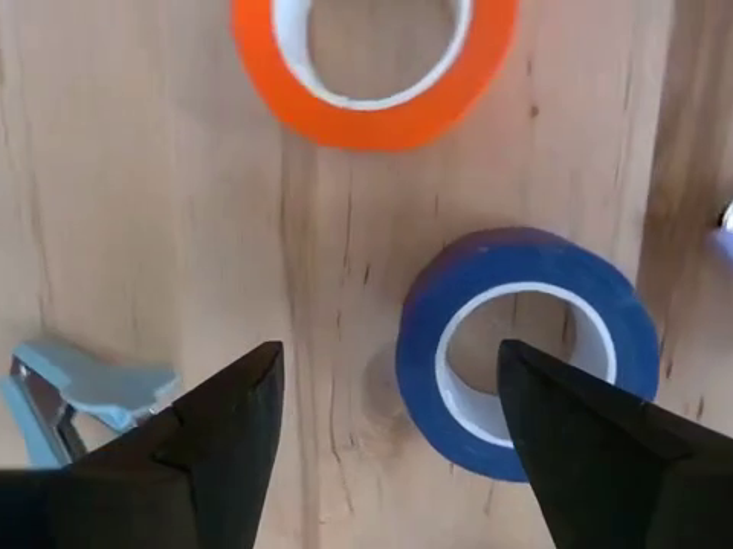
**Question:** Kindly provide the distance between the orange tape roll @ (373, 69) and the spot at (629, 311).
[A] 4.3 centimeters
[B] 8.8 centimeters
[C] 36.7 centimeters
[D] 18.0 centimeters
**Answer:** B

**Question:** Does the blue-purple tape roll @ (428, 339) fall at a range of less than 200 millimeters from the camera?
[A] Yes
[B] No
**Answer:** A

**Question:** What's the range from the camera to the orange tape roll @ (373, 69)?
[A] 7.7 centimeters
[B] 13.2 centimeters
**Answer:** B

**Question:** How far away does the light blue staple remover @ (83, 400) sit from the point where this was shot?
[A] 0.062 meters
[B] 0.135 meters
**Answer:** B

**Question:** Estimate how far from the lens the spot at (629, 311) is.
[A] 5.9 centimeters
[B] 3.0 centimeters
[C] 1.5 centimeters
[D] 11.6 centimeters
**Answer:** D

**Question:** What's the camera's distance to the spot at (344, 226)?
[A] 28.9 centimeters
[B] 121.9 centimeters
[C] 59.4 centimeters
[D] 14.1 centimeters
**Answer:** D

